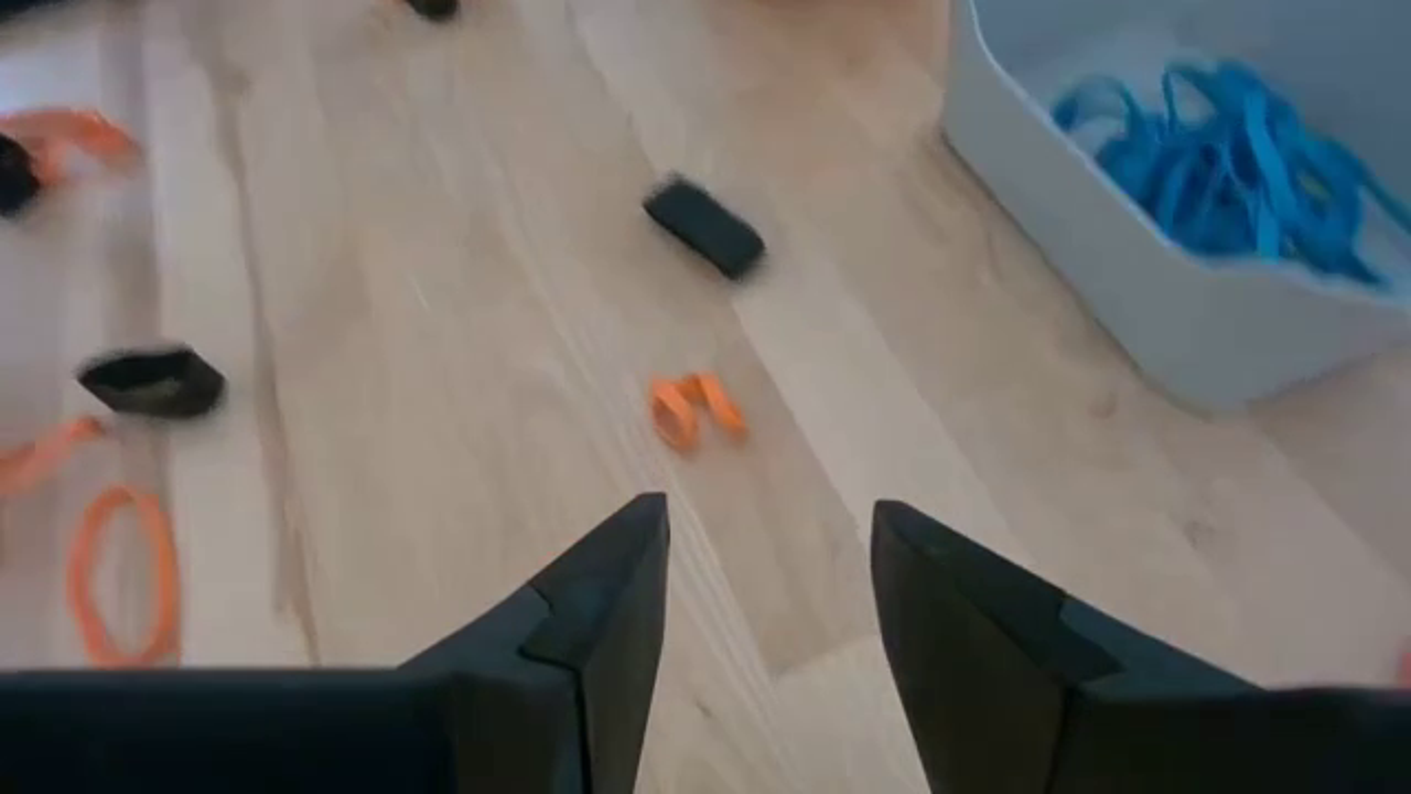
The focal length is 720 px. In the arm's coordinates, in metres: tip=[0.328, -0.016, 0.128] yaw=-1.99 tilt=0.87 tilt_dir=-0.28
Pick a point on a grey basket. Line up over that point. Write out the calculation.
Grey basket: at (1231, 329)
Going straight down, the gripper lands at: (817, 662)
Error right in the image ≈ 0.130 m
Error up in the image ≈ 0.084 m
Image right, in the arm's axes = (cos(yaw), sin(yaw)) = (cos(-1.99), sin(-1.99)) = (-0.407, -0.913)
Image up, in the arm's axes = (-sin(yaw), cos(yaw)) = (0.913, -0.407)
Move = error right × image right + error up × image up = 0.130 × (-0.407, -0.913) + 0.084 × (0.913, -0.407) = (0.024, -0.153) m
New position = tip + move = (0.328, -0.016) + (0.024, -0.153) = (0.352, -0.169) m
Distance to move = √(0.024² + (-0.153)²) = 0.155 m
Lined up already (within 0.02 m)? 0.155 ≥ 0.02, so no
